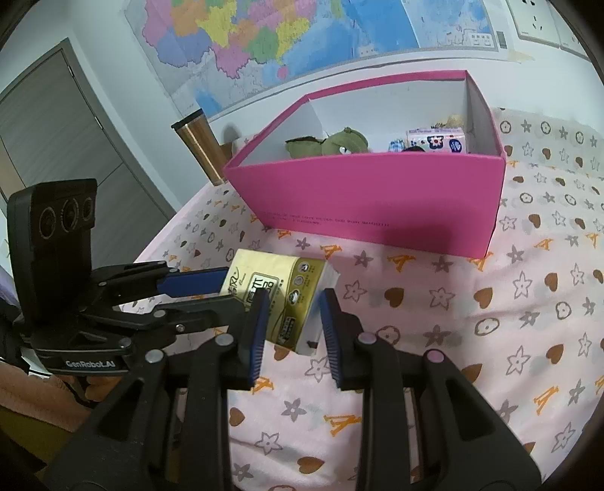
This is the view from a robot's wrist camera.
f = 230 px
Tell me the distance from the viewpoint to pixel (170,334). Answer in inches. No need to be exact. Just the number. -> 4
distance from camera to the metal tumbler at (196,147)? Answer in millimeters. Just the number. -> 494
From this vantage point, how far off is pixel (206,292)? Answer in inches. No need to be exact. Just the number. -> 6
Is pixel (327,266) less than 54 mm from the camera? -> nope
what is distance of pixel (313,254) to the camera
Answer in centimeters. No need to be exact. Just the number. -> 26
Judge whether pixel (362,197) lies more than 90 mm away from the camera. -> yep
